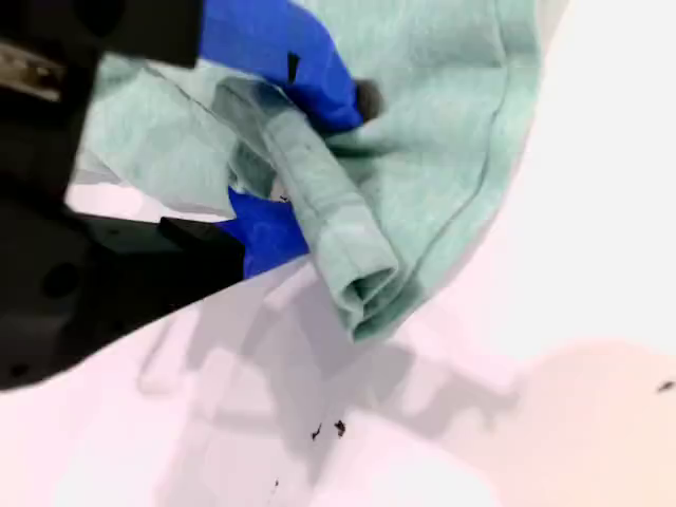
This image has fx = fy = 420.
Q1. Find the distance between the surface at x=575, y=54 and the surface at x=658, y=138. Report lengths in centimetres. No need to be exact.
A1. I'd say 3 cm.

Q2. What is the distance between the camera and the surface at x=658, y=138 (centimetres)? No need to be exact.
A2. Roughly 10 cm.

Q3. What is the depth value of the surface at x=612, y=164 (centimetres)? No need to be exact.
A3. Maybe 10 cm.

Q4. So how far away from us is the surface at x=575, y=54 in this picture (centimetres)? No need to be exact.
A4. Its depth is about 11 cm.

